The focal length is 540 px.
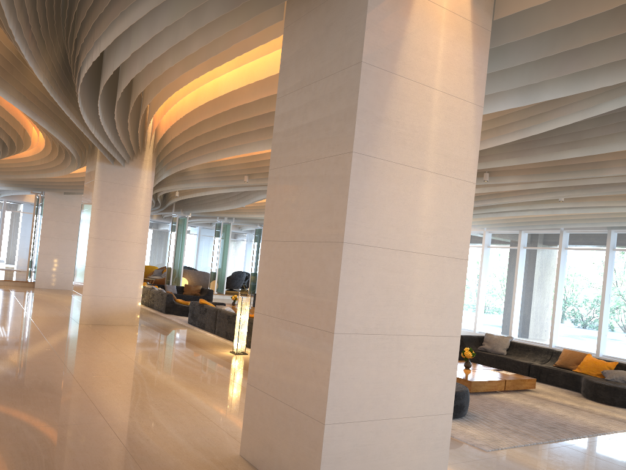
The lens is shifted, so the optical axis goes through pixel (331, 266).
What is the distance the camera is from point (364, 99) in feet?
12.3

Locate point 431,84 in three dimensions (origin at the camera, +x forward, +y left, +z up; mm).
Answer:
(4090, -751, 1373)

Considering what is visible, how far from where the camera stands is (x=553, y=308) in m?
15.3

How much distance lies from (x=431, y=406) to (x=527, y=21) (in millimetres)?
3236

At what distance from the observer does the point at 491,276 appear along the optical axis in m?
17.4

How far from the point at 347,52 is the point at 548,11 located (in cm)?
174

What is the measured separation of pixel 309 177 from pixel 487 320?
14.4 metres

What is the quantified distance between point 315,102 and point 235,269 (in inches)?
1126

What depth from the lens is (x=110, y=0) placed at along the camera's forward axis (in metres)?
4.68

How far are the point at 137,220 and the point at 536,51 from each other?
32.0ft

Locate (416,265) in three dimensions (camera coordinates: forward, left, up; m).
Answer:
(4.09, -0.64, 0.01)

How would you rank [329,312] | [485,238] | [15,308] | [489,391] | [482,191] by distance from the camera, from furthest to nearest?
[485,238] > [15,308] > [482,191] > [489,391] > [329,312]

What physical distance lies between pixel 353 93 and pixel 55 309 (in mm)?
12492

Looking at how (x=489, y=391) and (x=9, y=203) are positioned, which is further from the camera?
(x=9, y=203)

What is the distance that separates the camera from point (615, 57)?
4.36m

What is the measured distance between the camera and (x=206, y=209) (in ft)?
69.4

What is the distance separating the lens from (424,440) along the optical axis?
4.23m

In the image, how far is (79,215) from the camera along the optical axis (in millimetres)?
20322

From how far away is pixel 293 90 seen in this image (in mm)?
4517

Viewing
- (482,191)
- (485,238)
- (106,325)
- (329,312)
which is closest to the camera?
(329,312)

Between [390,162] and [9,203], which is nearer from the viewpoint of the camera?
[390,162]

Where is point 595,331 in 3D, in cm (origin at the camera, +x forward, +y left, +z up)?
(1443, -701, -175)

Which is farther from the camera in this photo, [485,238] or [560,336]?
[485,238]
